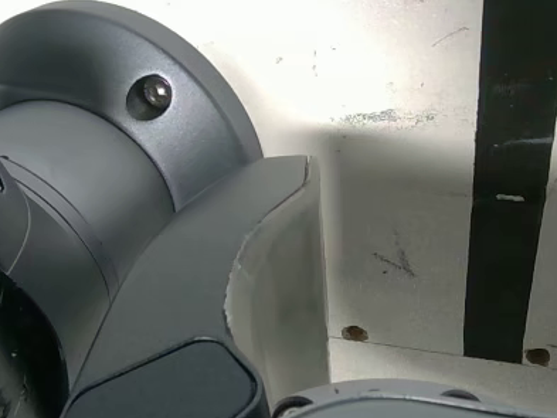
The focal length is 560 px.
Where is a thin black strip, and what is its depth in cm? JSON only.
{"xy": [516, 115], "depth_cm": 14.6}
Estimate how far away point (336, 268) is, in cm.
19.3
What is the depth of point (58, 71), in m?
0.153
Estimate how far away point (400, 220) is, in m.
0.174
